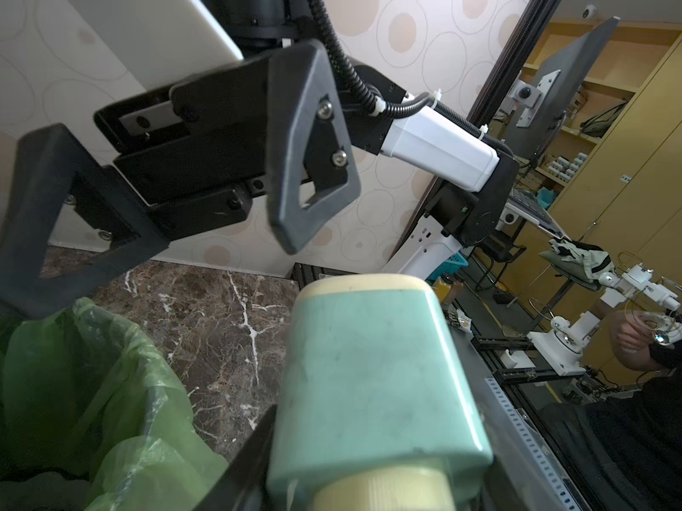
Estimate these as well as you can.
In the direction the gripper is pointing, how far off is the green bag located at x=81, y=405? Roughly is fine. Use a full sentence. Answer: Counting only the direction the gripper points, the green bag is ahead of the jaw tips by 91 millimeters.
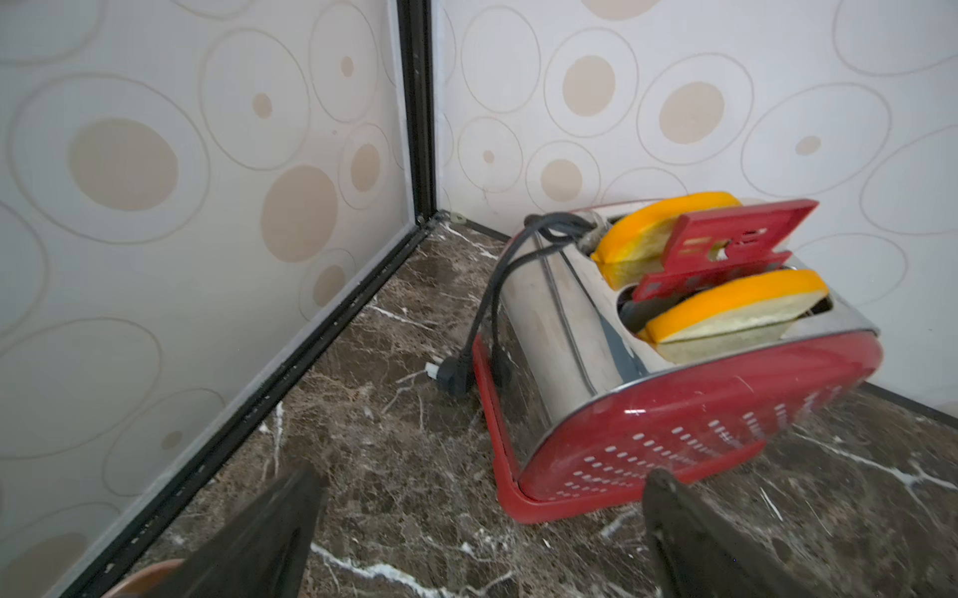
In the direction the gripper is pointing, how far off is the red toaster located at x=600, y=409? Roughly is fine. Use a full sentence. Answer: Counting only the direction the gripper points, the red toaster is ahead of the jaw tips by 72 millimeters.
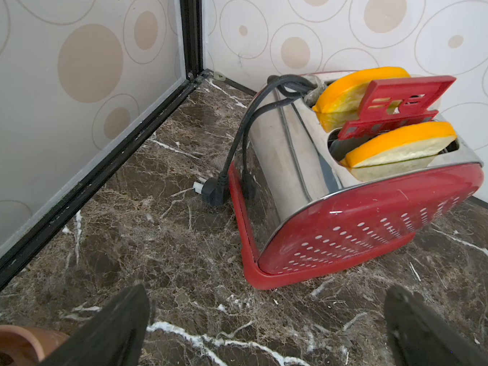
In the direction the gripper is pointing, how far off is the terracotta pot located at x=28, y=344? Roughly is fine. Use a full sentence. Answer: Counting only the direction the gripper points, the terracotta pot is ahead of the jaw tips by 45 millimeters.
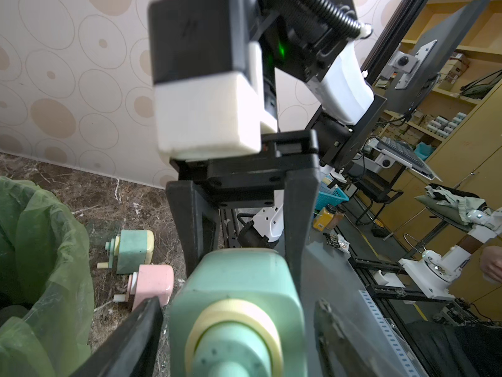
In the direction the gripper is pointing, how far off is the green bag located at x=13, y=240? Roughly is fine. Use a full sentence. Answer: Counting only the direction the gripper points, the green bag is ahead of the jaw tips by 133 millimeters.
